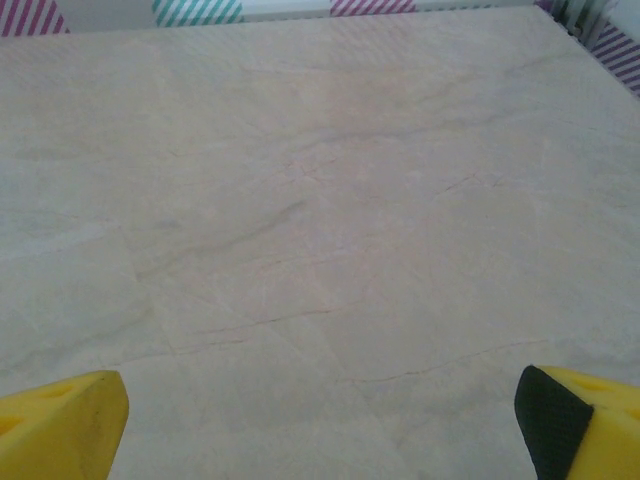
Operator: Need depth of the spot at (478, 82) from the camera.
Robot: It's roughly 29.2 cm from the lens.
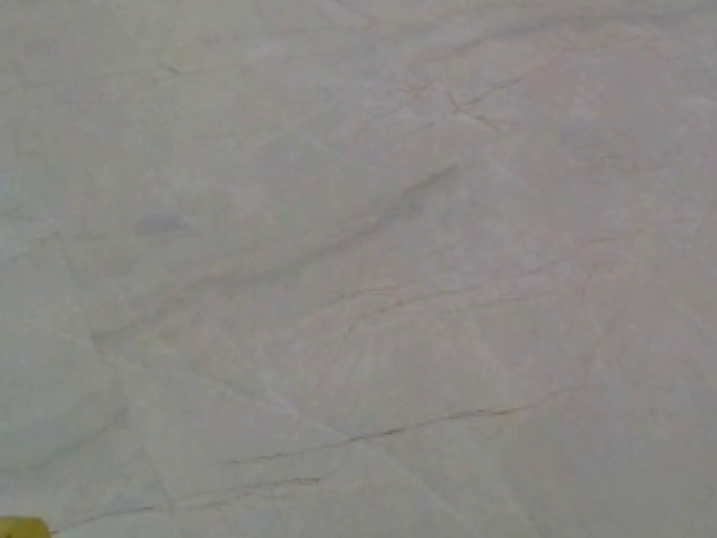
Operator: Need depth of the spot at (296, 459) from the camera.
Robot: It's roughly 17.8 cm from the lens.
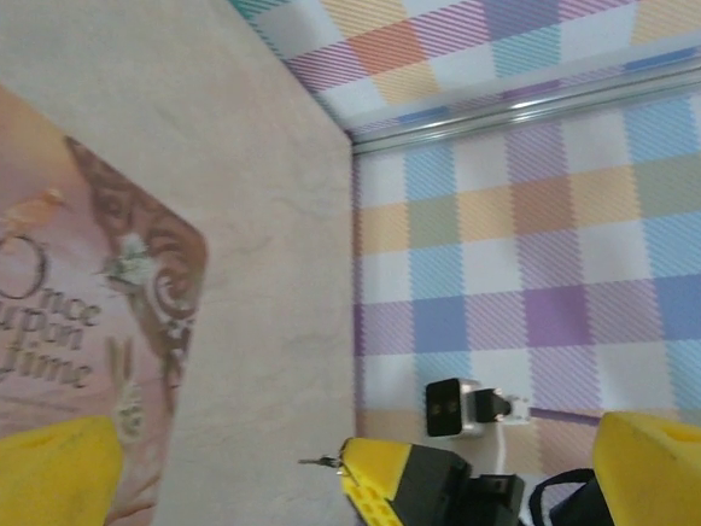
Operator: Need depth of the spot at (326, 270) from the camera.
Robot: It's roughly 67.1 cm from the lens.
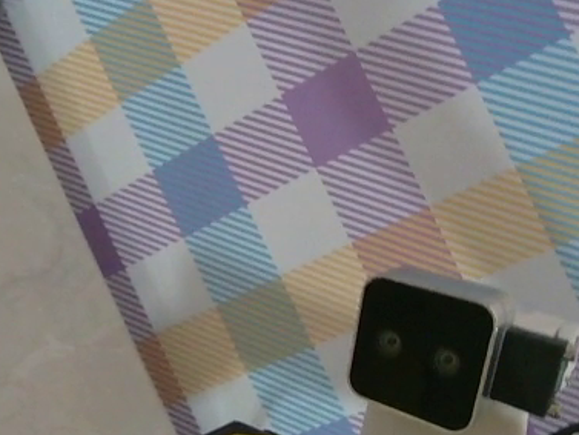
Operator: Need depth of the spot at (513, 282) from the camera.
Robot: It's roughly 61.3 cm from the lens.
